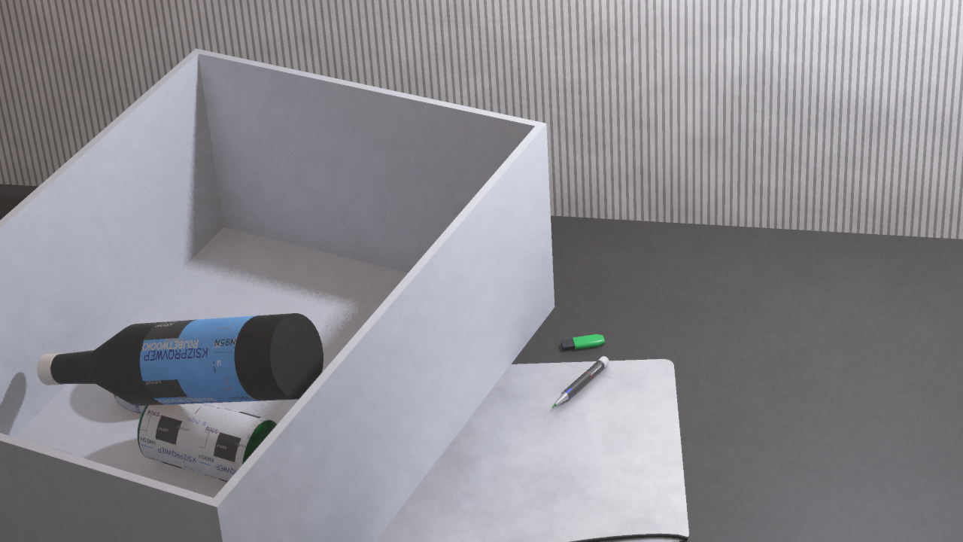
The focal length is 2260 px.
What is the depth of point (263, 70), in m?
2.29
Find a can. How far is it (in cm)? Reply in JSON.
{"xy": [201, 437], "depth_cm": 206.7}
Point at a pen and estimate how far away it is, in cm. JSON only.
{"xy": [582, 380], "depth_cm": 218.4}
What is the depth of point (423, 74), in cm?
246.1
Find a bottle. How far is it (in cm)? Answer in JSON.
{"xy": [198, 360], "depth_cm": 199.7}
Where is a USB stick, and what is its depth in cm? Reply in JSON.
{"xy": [582, 342], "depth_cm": 223.6}
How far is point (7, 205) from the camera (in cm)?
250.9
